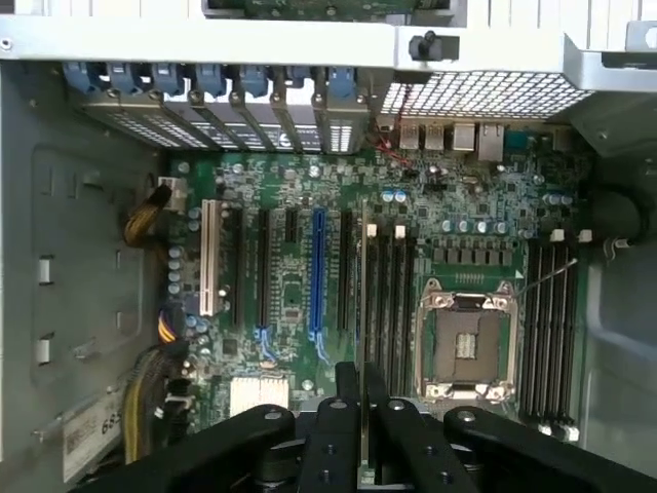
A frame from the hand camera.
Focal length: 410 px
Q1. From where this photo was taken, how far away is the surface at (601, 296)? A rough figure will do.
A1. 0.30 meters

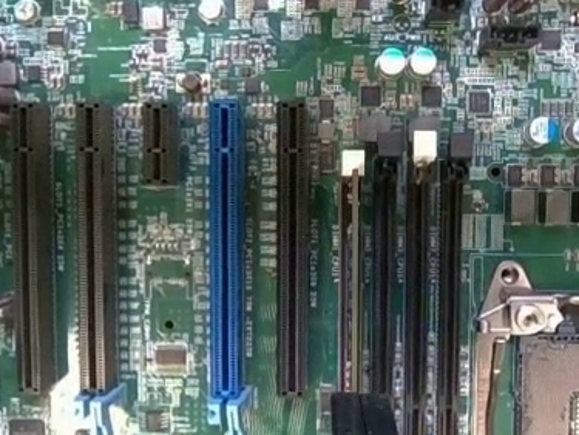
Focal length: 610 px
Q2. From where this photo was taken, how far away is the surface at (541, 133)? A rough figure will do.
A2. 0.18 meters

